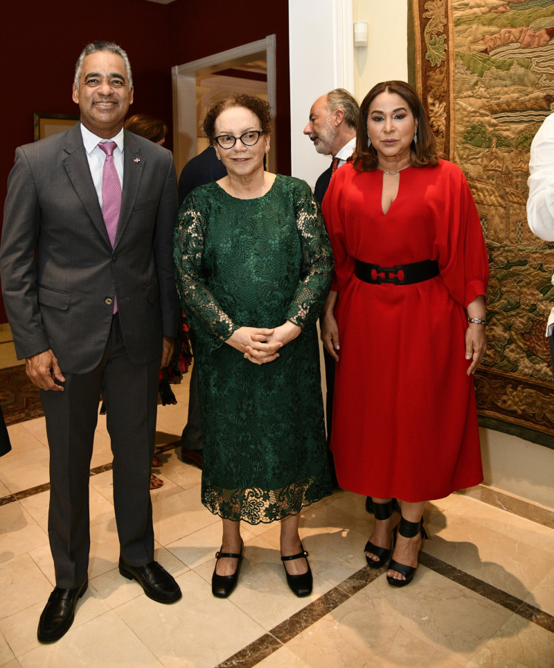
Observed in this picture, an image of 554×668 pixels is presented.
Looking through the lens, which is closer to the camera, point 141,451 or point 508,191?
point 141,451

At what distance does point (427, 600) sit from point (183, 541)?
3.34ft

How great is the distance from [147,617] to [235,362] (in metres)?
0.94

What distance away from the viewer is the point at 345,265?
2342 mm

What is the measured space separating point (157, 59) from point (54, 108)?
3.92 ft

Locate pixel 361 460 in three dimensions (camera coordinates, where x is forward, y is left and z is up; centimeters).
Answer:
(234, -32, -48)

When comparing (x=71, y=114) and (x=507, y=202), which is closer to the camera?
(x=507, y=202)

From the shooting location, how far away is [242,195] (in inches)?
81.4

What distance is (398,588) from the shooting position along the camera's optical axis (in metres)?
2.29

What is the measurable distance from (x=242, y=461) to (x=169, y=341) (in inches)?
19.8

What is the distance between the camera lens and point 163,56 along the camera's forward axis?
254 inches

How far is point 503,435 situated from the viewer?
2895 millimetres

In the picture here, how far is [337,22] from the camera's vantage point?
2936mm

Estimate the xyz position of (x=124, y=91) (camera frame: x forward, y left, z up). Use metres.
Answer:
(1.92, 0.47, 0.75)

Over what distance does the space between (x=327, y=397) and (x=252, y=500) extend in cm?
81

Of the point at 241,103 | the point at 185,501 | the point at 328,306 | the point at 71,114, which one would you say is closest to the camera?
the point at 241,103

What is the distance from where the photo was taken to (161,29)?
6375mm

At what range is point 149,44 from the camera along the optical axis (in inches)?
249

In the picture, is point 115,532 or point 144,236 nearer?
point 144,236

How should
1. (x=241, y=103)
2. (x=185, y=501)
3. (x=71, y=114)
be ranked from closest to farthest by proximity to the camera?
(x=241, y=103) < (x=185, y=501) < (x=71, y=114)

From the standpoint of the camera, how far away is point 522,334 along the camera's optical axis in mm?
2695

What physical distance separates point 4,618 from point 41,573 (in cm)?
28

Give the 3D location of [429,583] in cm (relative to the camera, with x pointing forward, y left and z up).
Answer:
(231, -57, -93)
